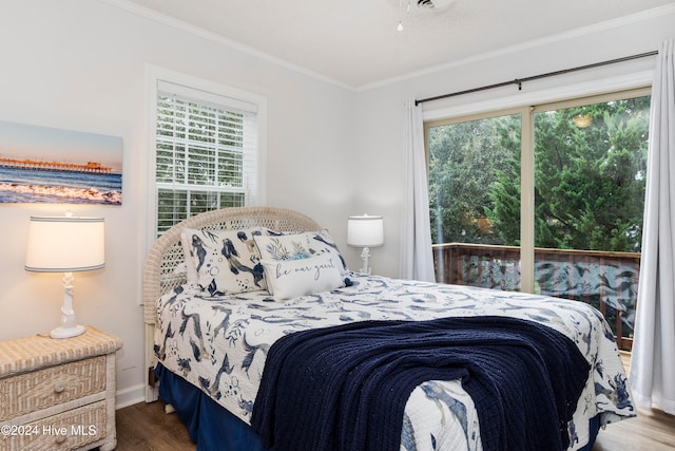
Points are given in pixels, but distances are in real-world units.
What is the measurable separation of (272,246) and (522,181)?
6.92 ft

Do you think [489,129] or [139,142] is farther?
[489,129]

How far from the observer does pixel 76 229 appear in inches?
82.7

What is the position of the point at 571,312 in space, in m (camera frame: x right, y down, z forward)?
(1.17, 0.43, 2.08)

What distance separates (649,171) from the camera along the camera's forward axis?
8.98 ft

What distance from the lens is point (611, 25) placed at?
113 inches

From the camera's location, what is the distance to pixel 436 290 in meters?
2.67

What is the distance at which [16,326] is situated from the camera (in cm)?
224

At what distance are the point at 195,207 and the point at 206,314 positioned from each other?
1147 millimetres

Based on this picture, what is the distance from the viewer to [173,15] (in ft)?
9.14

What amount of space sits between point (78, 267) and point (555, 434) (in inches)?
86.9

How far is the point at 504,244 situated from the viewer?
11.5ft

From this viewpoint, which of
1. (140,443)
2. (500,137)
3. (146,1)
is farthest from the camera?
(500,137)

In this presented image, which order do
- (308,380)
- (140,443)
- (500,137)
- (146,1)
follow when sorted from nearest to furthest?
(308,380) < (140,443) < (146,1) < (500,137)

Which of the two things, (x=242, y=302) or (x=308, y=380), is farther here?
(x=242, y=302)

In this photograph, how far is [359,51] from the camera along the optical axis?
11.1ft

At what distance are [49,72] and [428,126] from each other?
2.98 meters

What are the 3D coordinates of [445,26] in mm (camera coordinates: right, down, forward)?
(765, -1403, 2939)

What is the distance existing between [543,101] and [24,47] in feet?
11.2

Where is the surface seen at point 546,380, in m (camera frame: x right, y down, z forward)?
(0.72, 0.54, 1.44)

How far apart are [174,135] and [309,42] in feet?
4.11

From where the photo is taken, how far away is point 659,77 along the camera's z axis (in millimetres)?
2676

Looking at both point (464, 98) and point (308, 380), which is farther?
point (464, 98)
